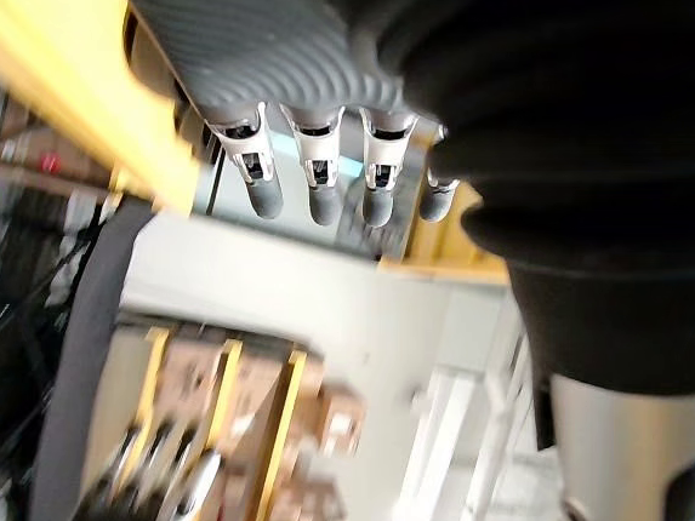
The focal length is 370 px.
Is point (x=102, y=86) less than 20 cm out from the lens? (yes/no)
No

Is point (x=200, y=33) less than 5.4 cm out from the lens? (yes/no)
No

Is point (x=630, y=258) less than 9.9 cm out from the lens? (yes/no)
Yes

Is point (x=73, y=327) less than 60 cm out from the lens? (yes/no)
No

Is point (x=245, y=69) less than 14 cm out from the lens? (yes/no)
Yes

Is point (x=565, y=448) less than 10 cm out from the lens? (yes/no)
Yes

